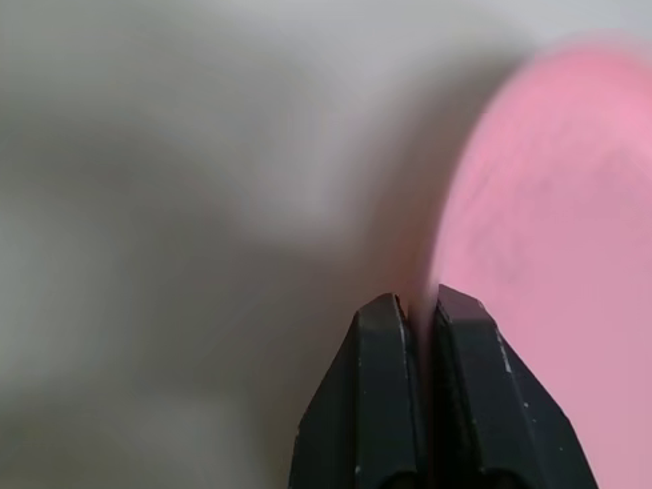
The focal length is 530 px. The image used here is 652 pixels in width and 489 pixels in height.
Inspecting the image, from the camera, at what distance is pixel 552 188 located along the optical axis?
139 millimetres

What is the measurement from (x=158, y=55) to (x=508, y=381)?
9.0 cm

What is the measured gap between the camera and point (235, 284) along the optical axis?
0.329 feet

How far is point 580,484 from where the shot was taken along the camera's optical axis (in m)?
0.06

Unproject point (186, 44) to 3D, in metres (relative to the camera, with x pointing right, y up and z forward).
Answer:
(-0.029, 0.041, 0.112)

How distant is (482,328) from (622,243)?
0.10 meters

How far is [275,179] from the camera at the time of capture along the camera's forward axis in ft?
0.37

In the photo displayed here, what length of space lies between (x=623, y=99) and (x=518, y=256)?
76 mm

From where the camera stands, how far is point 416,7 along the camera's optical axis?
0.499 ft

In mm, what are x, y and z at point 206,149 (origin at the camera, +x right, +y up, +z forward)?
(-24, 19, 107)

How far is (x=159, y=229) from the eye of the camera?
3.84 inches

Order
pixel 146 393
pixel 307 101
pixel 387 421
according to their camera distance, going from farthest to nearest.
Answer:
pixel 307 101, pixel 146 393, pixel 387 421

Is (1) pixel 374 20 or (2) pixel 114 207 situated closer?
(2) pixel 114 207

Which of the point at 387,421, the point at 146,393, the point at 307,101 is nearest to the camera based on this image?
the point at 387,421

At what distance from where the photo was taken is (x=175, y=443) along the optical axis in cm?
8.6

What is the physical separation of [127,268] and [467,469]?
64 mm

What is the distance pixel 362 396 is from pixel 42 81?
0.08 metres

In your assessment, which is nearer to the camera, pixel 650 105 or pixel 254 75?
pixel 254 75

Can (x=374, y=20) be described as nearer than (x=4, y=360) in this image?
No

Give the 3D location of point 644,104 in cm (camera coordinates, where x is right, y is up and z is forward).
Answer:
(10.3, 4.5, 16.5)

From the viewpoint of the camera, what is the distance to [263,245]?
106 millimetres

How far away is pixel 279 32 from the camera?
0.410 ft
